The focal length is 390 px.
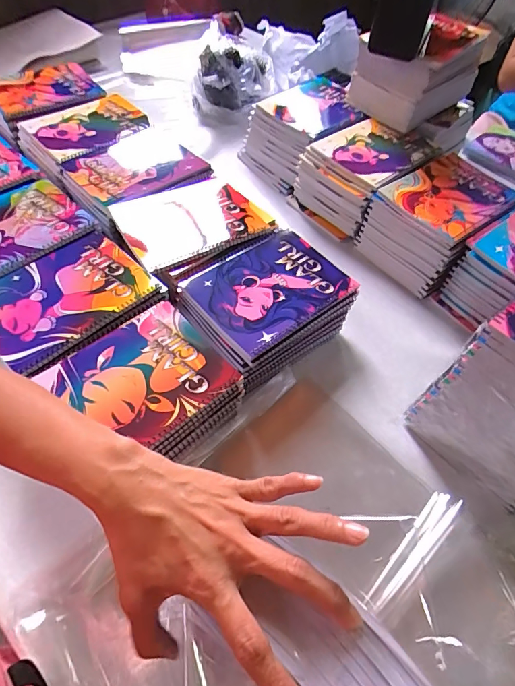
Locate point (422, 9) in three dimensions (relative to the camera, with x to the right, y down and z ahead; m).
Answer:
(0.237, -0.479, 0.566)

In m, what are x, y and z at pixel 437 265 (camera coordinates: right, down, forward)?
(0.269, -0.115, 0.589)

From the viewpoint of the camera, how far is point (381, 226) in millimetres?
635

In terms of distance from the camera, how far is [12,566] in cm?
39.7

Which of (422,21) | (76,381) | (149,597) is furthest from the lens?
(422,21)

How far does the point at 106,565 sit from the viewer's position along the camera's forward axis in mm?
405

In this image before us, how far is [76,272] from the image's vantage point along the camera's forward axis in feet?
1.693

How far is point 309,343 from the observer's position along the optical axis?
550mm

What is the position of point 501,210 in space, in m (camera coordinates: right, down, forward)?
(0.373, -0.203, 0.603)

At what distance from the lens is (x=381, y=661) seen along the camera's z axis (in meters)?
0.222

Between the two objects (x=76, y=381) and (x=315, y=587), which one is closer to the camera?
(x=315, y=587)

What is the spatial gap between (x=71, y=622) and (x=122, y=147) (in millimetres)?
670

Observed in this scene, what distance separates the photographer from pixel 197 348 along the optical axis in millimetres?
468

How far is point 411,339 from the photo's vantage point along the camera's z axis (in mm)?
608

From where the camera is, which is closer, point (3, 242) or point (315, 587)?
point (315, 587)

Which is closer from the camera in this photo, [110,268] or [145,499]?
[145,499]

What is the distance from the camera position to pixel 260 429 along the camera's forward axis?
499mm

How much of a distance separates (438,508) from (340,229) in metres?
0.471

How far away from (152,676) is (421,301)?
1.959ft

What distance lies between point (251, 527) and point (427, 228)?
1.643 ft

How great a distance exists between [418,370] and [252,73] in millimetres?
698

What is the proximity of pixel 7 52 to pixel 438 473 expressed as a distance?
4.195 ft

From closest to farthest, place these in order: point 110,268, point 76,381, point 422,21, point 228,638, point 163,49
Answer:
point 228,638 < point 76,381 < point 110,268 < point 422,21 < point 163,49
